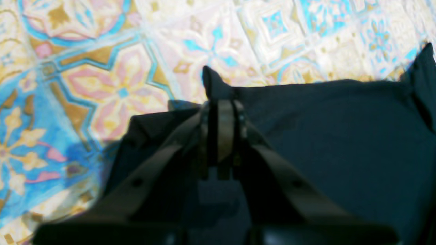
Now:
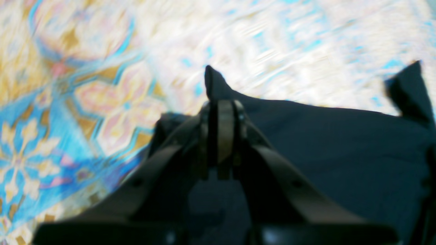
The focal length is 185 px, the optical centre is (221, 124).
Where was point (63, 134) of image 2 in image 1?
[50, 123]
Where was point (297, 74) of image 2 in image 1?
[318, 60]
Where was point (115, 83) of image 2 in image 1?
[109, 67]
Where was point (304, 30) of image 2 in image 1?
[326, 10]
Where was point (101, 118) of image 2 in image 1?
[93, 106]
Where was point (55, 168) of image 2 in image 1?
[41, 161]
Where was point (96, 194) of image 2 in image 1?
[89, 190]
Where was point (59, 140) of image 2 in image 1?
[45, 130]
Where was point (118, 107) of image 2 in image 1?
[113, 94]
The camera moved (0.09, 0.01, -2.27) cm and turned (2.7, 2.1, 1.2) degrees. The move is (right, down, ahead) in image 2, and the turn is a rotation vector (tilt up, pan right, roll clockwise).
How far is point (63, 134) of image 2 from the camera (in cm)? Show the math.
In image 1: (50, 123)
Lens distortion: small
Without the rotation = (50, 123) rotated by (-2.7, -2.1, -1.2) degrees = (37, 136)
Disparity in x = 37 - 63 = -26 px
Pixels from centre = 37 - 221 = -184 px
Depth = (focal length × move right - pixels from centre × move ahead) / disparity = (185 × 0.09 - (-184) × (-2.27)) / (-26) = (16.65 - 417.68) / (-26) = -401.03 / (-26) = 15.4 cm
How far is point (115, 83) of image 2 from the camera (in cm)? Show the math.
In image 1: (109, 67)
Lens distortion: small
Without the rotation = (109, 67) rotated by (-2.7, -2.1, -1.2) degrees = (100, 78)
Disparity in x = 100 - 115 = -15 px
Pixels from centre = 100 - 221 = -121 px
Depth = (focal length × move right - pixels from centre × move ahead) / disparity = (185 × 0.09 - (-121) × (-2.27)) / (-15) = (16.65 - 274.67) / (-15) = -258.02 / (-15) = 17.2 cm
